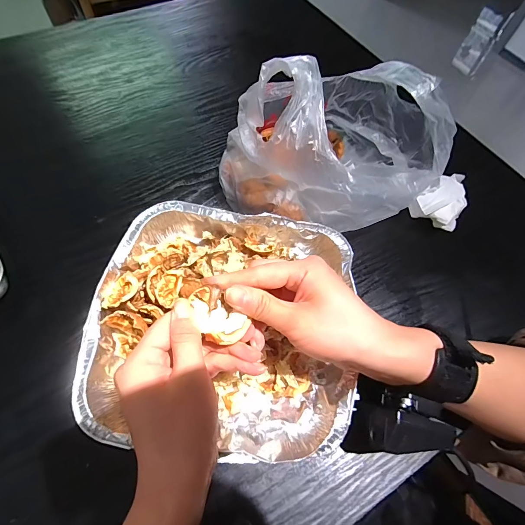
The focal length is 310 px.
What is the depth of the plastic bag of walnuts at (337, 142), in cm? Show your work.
Opposite edges: (226, 142), (453, 142)
Real size ≈ 23.3 cm
Size in pixels = 453 - 226 = 227 px
Depth = focal length · real size / size in pixels = 310 · 23.3 / 227 = 31.8 cm
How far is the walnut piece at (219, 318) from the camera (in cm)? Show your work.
Opposite edges: (191, 294), (240, 340)
Real size ≈ 4.8 cm
Size in pixels = √((240 - 191)² + (340 - 294)²) = 67 px
Depth = focal length · real size / size in pixels = 310 · 4.8 / 67 = 22.2 cm
